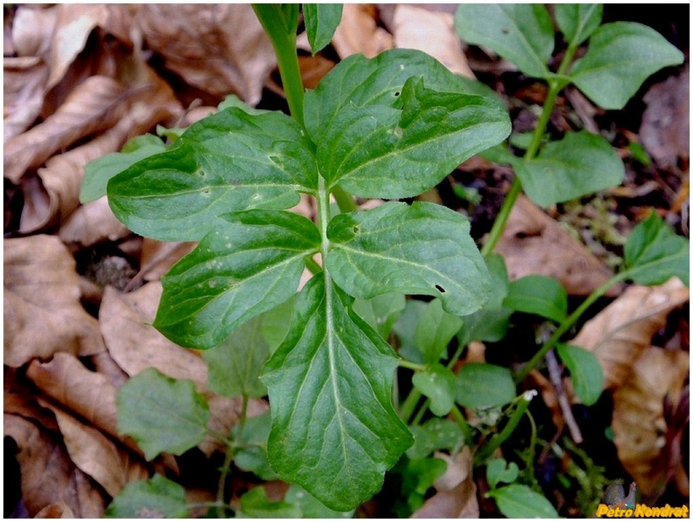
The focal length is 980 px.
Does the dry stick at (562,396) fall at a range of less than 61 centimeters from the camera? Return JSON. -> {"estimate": true}
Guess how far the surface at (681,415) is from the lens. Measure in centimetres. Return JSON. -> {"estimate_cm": 26.5}
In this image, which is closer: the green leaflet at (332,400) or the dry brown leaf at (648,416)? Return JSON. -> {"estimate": "green leaflet"}
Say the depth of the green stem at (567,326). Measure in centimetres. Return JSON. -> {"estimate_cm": 26.0}
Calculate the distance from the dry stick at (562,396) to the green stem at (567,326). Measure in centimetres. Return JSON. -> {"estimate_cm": 2.7}
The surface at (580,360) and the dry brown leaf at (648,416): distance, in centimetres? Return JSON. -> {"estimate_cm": 3.6}
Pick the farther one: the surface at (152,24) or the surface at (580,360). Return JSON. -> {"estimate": "surface at (152,24)"}
